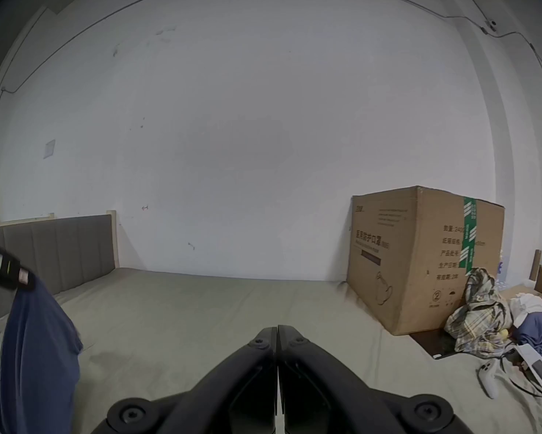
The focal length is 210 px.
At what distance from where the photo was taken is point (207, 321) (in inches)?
25.28

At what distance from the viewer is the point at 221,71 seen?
1.140 meters

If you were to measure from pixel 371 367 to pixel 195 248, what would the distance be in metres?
1.077

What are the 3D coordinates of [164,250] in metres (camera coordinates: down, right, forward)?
(0.196, -0.669, 1.195)

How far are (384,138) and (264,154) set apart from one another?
29.24 inches

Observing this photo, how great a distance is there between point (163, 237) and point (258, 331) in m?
0.899

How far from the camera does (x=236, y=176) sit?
1.161 m

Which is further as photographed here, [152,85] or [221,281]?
[152,85]

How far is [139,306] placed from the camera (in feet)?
2.235

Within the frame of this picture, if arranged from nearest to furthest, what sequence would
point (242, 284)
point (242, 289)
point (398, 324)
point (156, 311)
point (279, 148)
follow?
point (398, 324) < point (156, 311) < point (242, 289) < point (242, 284) < point (279, 148)

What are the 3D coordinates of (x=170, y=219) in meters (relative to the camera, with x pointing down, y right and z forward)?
(0.007, -0.613, 1.186)

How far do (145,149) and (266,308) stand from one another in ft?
3.988

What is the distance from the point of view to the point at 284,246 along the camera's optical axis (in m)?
1.163

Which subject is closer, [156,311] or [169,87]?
[156,311]

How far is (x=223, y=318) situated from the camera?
675 mm

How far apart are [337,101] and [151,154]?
1194 mm

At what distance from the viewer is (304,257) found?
3.812 feet

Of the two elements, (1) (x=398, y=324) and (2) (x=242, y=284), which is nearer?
(1) (x=398, y=324)

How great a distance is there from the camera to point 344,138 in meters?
1.126

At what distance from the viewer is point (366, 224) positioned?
93.0 centimetres

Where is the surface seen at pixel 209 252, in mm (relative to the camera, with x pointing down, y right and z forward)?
(201, -362, 1182)

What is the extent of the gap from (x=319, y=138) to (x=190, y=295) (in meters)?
1.068

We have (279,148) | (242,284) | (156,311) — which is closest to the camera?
(156,311)
